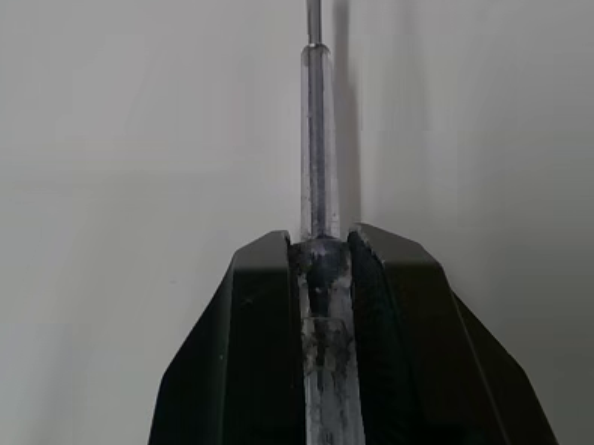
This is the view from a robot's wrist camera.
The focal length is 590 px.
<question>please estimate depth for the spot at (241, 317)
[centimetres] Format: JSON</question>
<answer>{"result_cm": 6.9}</answer>
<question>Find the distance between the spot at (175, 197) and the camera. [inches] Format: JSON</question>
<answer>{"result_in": 4.7}</answer>
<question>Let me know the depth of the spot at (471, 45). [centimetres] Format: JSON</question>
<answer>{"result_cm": 13.3}</answer>
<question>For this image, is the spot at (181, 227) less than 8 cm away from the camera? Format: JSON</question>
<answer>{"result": false}</answer>
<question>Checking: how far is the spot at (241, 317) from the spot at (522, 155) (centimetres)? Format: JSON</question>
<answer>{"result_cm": 7.9}</answer>
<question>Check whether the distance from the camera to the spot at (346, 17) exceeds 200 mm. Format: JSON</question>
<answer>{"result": false}</answer>
